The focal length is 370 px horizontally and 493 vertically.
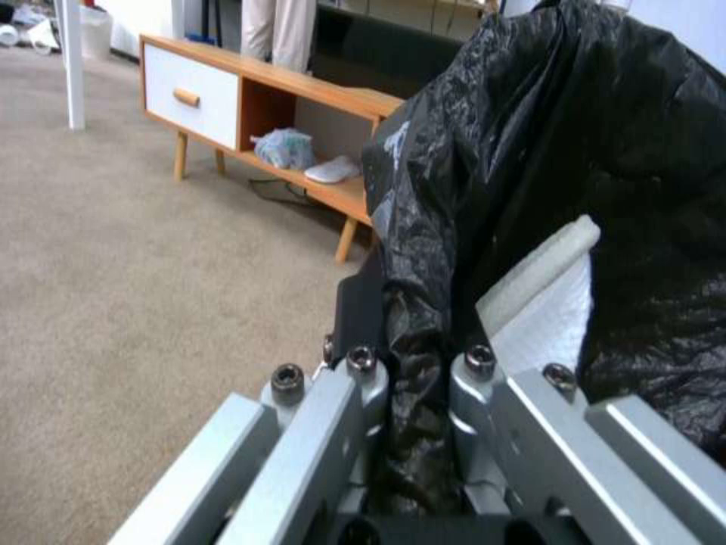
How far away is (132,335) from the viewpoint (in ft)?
2.449

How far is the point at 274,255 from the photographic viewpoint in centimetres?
113.1

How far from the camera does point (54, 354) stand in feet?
2.175

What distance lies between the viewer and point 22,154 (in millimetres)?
1280

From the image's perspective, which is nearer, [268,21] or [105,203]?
[105,203]

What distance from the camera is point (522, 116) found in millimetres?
143

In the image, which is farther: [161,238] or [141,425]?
[161,238]

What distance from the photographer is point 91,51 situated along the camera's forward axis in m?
2.914

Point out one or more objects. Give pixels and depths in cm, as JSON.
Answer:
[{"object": "trash bin", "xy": [567, 114], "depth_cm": 15.6}]

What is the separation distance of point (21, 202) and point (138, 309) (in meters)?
0.575

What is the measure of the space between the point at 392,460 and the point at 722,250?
0.188 m

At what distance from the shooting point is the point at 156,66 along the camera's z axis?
4.329ft

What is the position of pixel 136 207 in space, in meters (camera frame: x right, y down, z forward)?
(-0.715, -0.153, 1.166)

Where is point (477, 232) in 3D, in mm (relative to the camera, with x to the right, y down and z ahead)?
(46, -12, 145)

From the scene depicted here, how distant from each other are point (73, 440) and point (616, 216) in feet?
2.319

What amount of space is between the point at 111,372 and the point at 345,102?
0.733m

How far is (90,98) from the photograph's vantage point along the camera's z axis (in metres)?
2.022

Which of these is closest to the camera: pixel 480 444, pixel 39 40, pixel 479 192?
pixel 480 444
